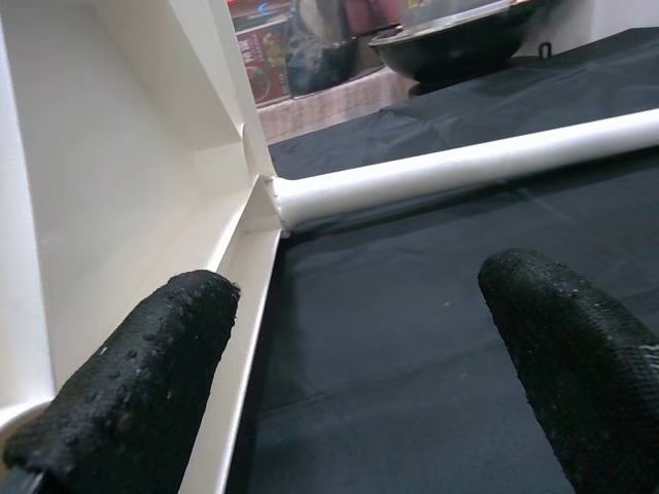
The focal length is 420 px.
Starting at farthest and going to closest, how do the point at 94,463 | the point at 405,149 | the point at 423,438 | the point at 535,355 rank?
the point at 405,149, the point at 423,438, the point at 535,355, the point at 94,463

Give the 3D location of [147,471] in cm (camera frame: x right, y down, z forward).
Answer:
(-2.8, 3.4, 6.2)

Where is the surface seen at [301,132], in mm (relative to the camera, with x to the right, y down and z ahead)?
(-87, -305, 1119)

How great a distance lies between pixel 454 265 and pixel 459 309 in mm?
49

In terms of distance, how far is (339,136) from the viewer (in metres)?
0.67

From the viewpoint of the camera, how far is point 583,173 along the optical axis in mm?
361

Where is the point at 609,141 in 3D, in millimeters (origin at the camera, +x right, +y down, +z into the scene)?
(228, -86, 342)

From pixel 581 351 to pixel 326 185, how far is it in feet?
1.01

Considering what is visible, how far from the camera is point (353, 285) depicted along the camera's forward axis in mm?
307

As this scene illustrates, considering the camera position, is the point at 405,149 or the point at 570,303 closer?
the point at 570,303

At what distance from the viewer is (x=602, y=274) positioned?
0.25m

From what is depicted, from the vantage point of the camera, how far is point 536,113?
0.52 metres

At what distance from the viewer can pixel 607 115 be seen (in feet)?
1.48

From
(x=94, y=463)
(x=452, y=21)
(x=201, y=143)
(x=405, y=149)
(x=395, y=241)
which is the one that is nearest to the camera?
(x=94, y=463)

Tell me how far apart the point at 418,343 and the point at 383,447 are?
6.7cm

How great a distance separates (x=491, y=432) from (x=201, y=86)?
0.26 meters

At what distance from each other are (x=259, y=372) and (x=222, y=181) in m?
0.13

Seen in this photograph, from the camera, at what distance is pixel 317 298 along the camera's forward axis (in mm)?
304

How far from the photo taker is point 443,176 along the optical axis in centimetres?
35.7

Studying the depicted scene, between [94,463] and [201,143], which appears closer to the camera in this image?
[94,463]

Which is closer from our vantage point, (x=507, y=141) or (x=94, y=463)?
(x=94, y=463)

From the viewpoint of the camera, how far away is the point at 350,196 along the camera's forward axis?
14.23 inches

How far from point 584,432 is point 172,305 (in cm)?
7.4
